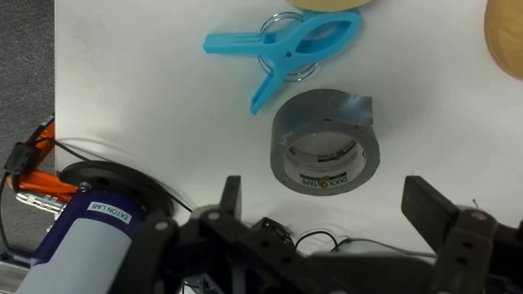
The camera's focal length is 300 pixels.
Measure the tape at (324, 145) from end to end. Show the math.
Physical size ≈ 9.7 cm
Edges: (271, 142), (377, 142)
Apparent size = 377 - 271 = 106 px
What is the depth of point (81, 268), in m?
0.33
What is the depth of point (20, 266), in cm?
203.1
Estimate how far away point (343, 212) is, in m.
0.43
